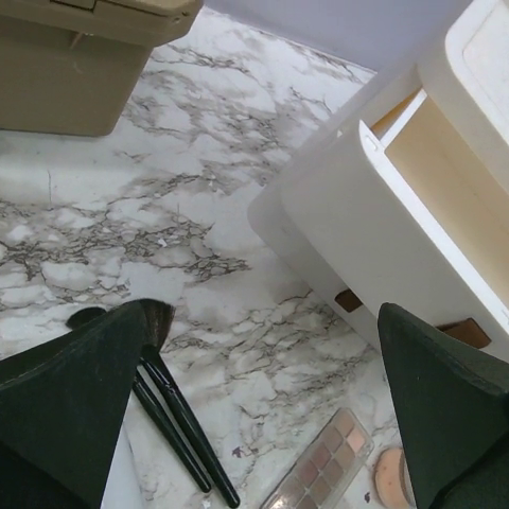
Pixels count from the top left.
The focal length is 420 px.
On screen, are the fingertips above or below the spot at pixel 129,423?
above
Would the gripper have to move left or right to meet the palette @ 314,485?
right
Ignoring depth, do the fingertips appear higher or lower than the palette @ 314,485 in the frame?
higher
